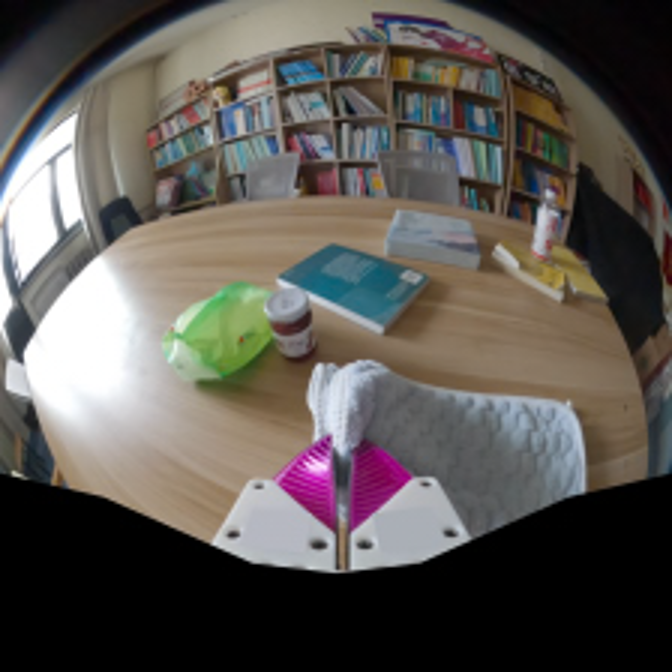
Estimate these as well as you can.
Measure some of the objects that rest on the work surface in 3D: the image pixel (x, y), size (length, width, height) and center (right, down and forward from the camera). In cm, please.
glass jam jar: [289, 313]; [5.3, 4.9, 9.3]; [-5.5, -0.5, 34.8] cm

